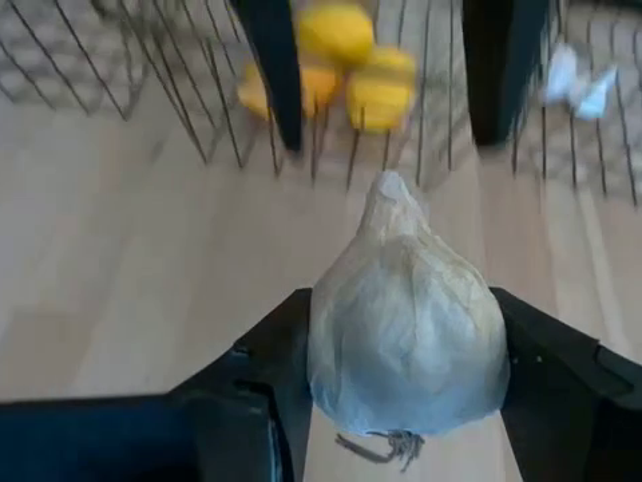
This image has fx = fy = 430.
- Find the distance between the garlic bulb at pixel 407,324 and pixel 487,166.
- 290 millimetres.
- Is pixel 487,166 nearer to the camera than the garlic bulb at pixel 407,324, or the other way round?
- The garlic bulb at pixel 407,324.
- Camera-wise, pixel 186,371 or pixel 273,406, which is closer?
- Pixel 273,406.
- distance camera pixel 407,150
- 332 millimetres.
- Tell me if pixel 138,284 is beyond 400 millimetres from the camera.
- No.
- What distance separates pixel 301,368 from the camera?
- 82 millimetres.
